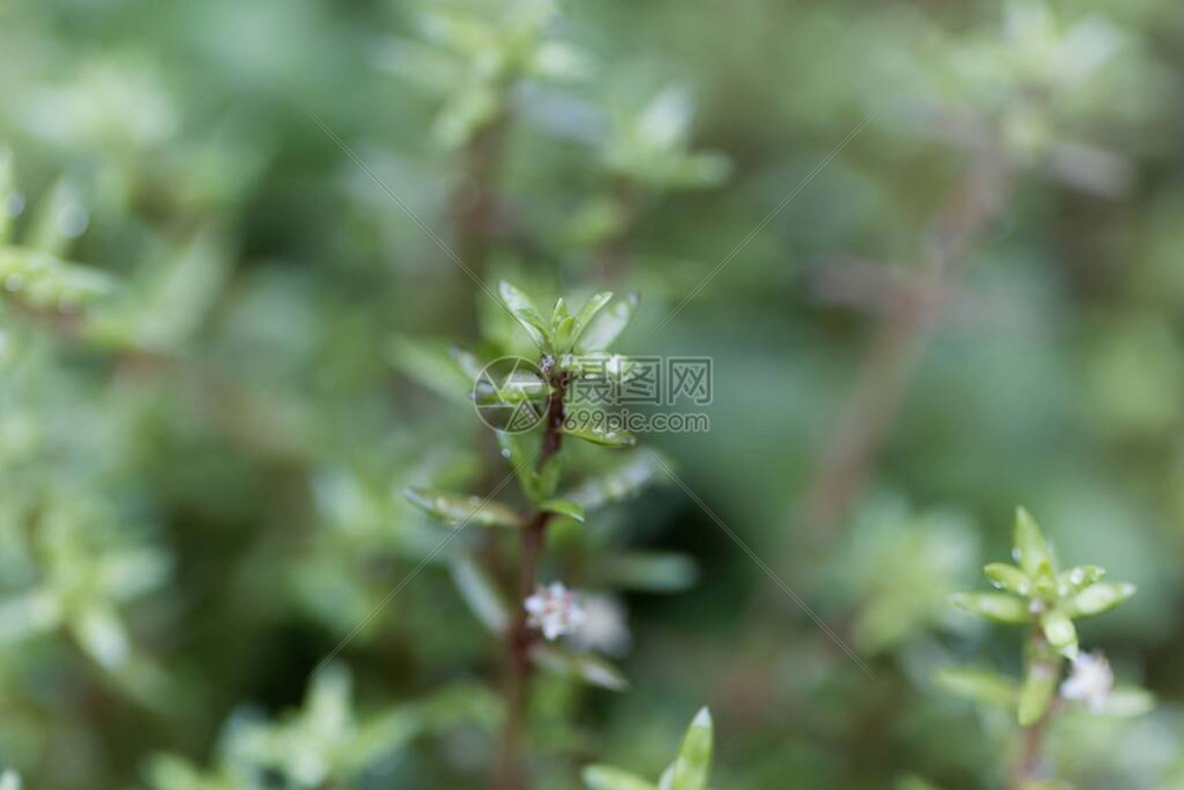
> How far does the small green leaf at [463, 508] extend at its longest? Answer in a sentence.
It's about 0.4 inches long.
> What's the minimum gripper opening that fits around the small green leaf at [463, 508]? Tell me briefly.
About 0.1 inches across.
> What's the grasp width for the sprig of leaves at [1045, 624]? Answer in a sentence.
That'd be about 0.7 inches.
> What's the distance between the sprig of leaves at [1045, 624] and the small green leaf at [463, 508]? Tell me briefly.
About 2.0 inches, straight-line.
